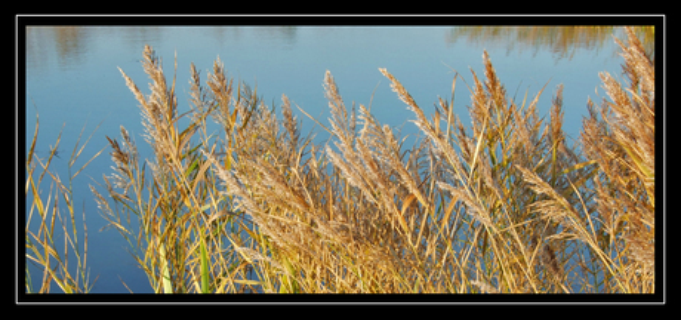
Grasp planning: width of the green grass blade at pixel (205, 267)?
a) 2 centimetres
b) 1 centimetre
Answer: a
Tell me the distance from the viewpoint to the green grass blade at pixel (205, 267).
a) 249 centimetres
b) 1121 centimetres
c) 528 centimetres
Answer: a
